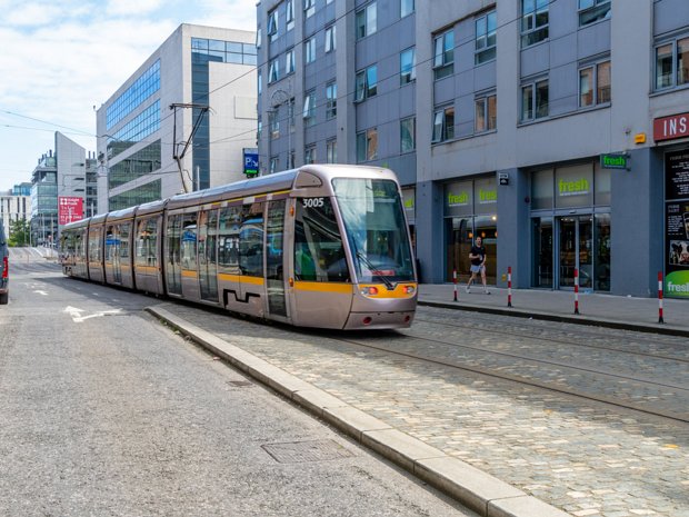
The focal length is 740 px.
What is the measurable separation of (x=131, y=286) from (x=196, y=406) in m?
19.2

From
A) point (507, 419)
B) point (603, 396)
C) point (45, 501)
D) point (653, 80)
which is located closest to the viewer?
point (45, 501)

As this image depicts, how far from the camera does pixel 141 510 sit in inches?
166

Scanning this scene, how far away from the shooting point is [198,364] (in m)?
9.70

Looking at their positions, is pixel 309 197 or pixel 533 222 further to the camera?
pixel 533 222

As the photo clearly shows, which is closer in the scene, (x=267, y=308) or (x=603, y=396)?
(x=603, y=396)

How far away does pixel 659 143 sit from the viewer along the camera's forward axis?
19.2 m

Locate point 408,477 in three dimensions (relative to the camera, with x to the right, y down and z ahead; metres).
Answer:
(0.41, 1.42, 4.83)

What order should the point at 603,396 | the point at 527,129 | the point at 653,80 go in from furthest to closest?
the point at 527,129, the point at 653,80, the point at 603,396

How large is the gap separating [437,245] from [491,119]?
5588mm

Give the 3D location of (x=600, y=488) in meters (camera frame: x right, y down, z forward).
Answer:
(1.50, 1.35, 4.37)

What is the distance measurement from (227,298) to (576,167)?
12252 millimetres

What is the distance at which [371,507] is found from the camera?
429cm

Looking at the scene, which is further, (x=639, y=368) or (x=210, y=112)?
(x=210, y=112)

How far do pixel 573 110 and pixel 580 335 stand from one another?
10.8m

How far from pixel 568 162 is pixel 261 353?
1521 centimetres

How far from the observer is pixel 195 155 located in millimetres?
66562

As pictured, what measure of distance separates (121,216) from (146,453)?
22.2m

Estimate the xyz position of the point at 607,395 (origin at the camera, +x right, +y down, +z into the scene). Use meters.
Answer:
(2.67, 1.39, 7.57)

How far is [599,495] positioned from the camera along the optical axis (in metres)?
4.25

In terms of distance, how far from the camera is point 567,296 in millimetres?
21547

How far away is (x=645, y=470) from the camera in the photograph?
4.75 metres

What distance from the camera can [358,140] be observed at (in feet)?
112
